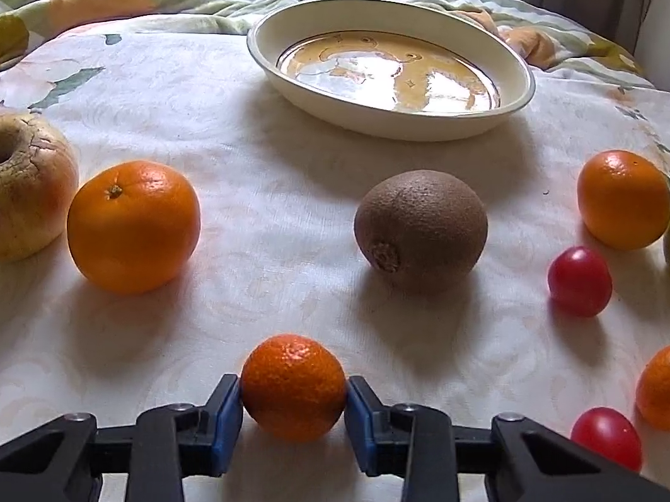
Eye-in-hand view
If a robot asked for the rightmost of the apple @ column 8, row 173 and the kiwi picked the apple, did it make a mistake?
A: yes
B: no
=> A: yes
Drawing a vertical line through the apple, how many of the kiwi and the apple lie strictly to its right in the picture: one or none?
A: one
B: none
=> A: one
